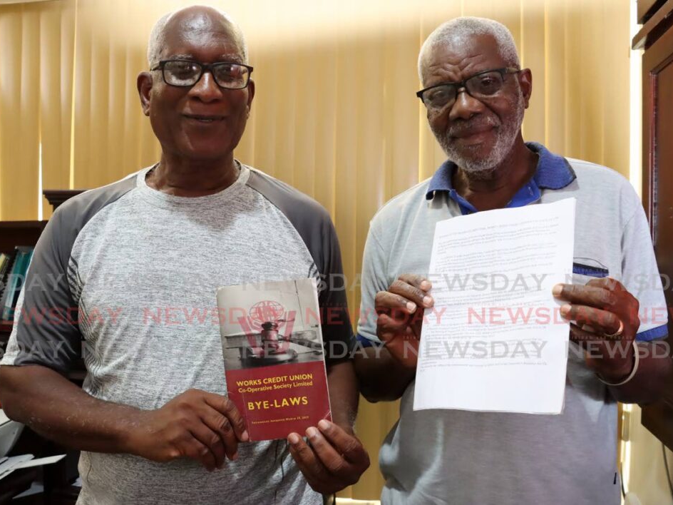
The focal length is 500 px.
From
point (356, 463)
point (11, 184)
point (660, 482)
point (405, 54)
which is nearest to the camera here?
point (356, 463)

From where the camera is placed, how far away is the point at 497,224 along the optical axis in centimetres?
91

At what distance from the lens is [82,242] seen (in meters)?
1.04

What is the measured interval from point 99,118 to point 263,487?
7.61 ft

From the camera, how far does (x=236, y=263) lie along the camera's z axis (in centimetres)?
103

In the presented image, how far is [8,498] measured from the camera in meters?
1.86

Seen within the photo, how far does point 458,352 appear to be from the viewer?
889 millimetres

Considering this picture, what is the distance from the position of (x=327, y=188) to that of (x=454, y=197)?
4.48ft

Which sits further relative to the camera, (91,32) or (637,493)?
(91,32)

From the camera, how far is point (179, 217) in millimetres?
1058

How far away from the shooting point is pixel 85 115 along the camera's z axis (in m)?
2.68

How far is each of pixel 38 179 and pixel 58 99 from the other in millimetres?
440

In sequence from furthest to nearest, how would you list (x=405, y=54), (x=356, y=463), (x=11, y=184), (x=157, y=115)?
(x=11, y=184) → (x=405, y=54) → (x=157, y=115) → (x=356, y=463)

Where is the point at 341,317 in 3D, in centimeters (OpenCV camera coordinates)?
(1, 14, 110)

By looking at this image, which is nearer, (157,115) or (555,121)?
(157,115)

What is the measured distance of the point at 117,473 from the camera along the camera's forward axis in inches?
39.2

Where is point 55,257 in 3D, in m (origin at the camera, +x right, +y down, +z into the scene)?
(-0.58, 0.01, 1.04)

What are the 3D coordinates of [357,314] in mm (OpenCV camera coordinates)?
(100, 295, 2362)

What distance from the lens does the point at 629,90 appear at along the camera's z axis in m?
2.12

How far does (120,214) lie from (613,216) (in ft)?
3.36

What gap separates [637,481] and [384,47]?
86.2 inches

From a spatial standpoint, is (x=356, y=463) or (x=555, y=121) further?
(x=555, y=121)

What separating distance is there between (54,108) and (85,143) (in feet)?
0.86
